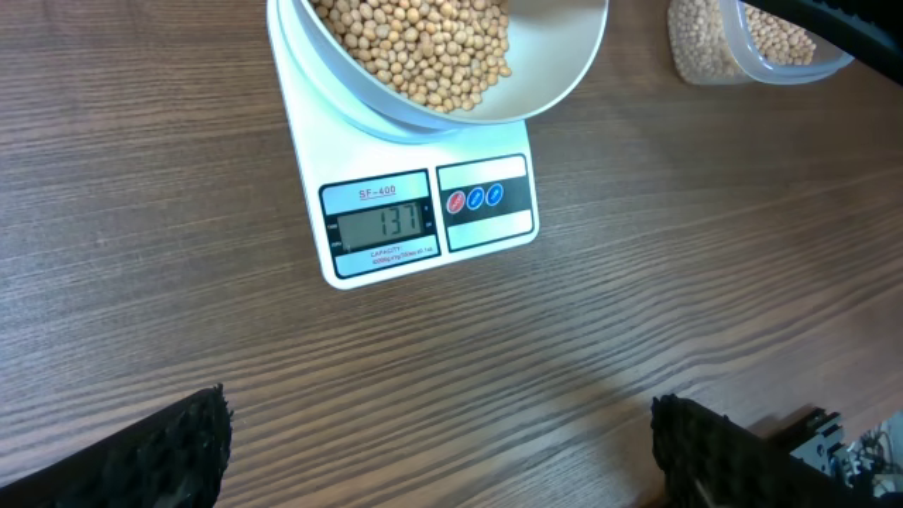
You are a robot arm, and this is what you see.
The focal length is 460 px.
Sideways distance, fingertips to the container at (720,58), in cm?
21.2 centimetres to the right
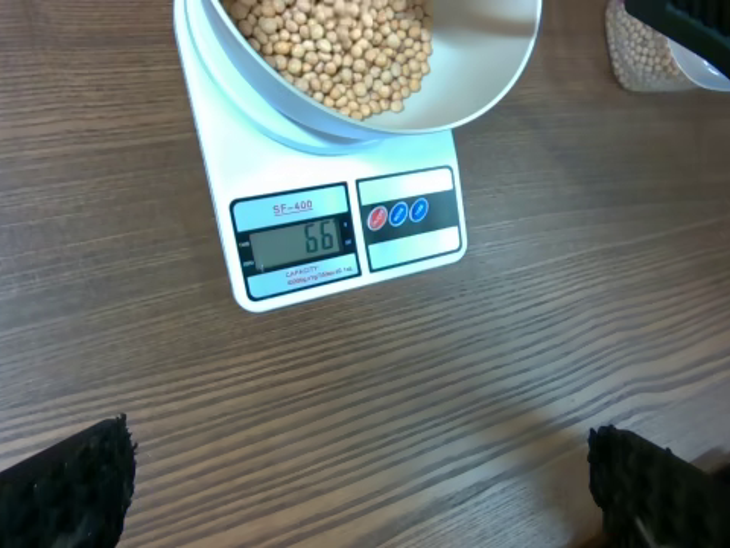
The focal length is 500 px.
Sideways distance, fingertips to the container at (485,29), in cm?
5.9 centimetres to the right
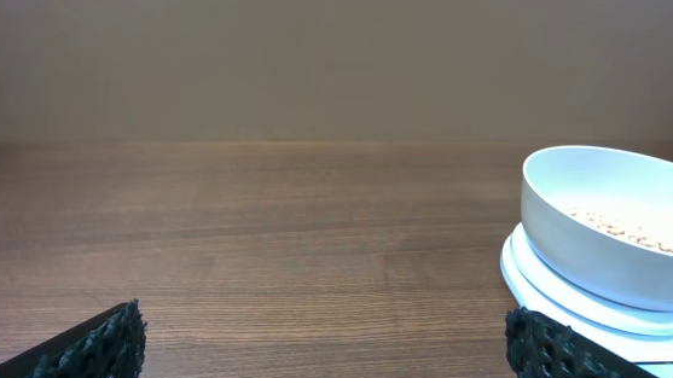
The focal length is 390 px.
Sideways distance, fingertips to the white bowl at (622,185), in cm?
26.8 centimetres to the right
